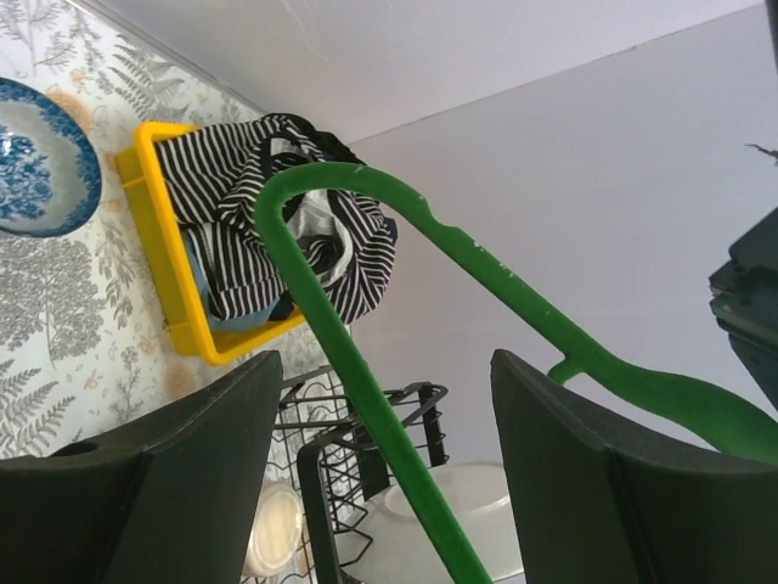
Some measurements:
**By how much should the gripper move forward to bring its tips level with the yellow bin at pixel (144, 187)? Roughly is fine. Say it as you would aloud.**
Thirty centimetres.

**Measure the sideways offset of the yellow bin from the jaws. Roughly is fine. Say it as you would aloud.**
Left by twenty-four centimetres.

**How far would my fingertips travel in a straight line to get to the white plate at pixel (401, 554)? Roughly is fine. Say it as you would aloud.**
Twenty-two centimetres.

